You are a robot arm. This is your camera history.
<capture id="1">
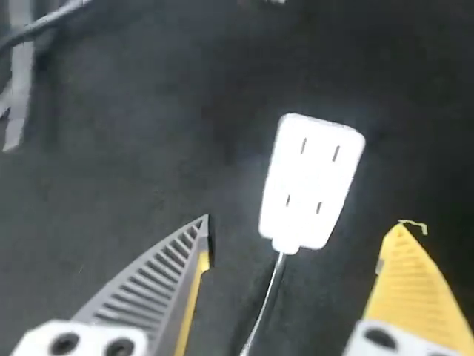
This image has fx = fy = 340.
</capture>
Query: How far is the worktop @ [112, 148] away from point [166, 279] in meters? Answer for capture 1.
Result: 0.087 m
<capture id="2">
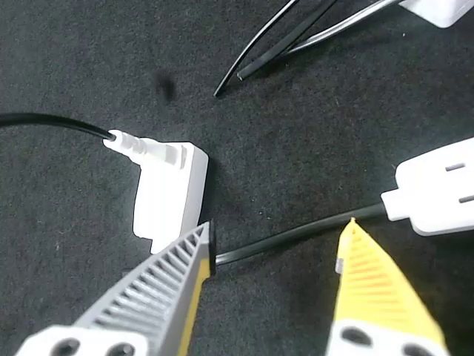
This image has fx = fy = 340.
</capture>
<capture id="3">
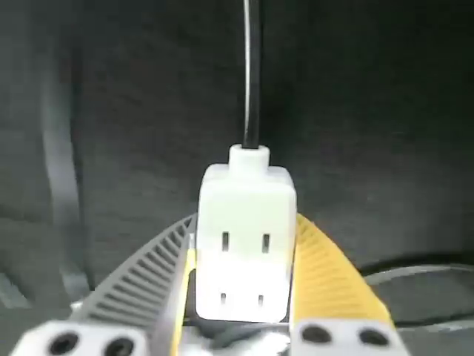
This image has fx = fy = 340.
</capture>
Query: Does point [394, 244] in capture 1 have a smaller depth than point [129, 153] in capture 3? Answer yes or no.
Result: yes
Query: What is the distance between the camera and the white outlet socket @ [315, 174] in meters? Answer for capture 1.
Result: 0.135 m
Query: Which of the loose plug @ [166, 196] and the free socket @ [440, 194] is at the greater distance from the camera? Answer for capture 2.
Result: the loose plug
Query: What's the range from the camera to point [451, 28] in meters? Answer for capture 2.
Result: 0.152 m
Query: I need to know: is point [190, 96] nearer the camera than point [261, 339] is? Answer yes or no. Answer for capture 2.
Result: no
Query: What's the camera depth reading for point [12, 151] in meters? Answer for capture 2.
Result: 0.240 m
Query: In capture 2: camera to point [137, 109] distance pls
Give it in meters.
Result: 0.207 m
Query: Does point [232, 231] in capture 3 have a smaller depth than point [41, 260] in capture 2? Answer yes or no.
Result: yes
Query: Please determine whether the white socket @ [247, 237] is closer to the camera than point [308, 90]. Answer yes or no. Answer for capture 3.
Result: yes
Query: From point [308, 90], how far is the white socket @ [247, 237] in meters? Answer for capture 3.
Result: 0.062 m
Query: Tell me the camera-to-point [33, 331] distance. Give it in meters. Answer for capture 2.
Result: 0.192 m
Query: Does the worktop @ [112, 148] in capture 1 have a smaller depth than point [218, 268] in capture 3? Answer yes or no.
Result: no
